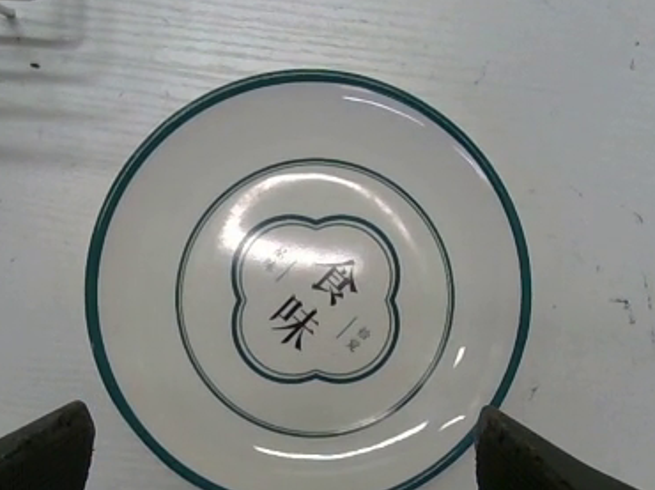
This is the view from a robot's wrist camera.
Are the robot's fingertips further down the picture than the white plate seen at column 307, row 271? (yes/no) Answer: yes
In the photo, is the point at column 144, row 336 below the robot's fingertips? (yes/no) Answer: no
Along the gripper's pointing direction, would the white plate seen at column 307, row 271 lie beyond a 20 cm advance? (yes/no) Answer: no
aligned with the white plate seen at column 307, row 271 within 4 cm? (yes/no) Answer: no
